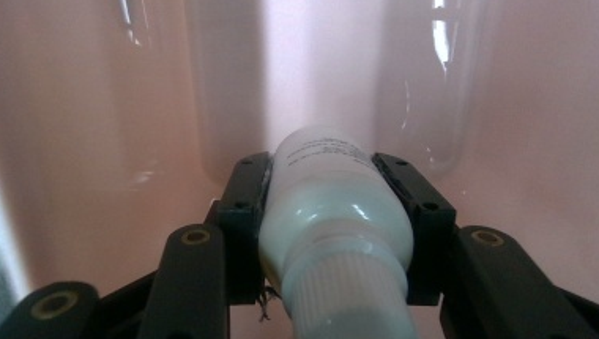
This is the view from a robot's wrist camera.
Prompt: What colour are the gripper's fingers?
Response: Black

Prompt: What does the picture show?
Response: A black gripper holds a white bottle with a ribbed cap in front of a shiny, pinkish surface.

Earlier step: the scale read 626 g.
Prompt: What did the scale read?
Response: 626 g

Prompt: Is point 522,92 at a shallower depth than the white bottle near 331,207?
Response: No

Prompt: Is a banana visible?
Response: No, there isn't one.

